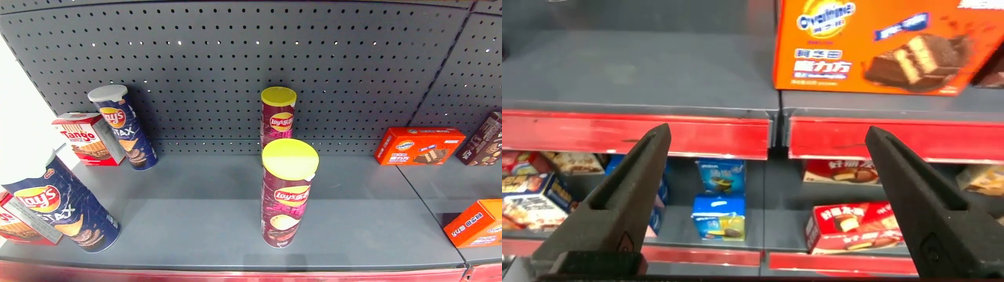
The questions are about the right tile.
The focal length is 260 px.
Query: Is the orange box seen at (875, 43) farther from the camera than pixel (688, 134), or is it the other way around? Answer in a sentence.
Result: That's pixel (688, 134).
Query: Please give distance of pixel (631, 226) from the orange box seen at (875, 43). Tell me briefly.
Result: Estimated: 21.6 cm.
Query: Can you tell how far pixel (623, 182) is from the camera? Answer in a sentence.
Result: I'd estimate 8.6 cm.
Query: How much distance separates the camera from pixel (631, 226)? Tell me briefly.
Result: Approximately 8.2 cm.
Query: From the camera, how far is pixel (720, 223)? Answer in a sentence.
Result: I'd estimate 49.3 cm.
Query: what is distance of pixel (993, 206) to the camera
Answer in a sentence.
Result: Pixel (993, 206) sits about 59.1 cm away.
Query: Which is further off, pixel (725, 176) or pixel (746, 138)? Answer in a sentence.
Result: Pixel (725, 176), it's more distant.
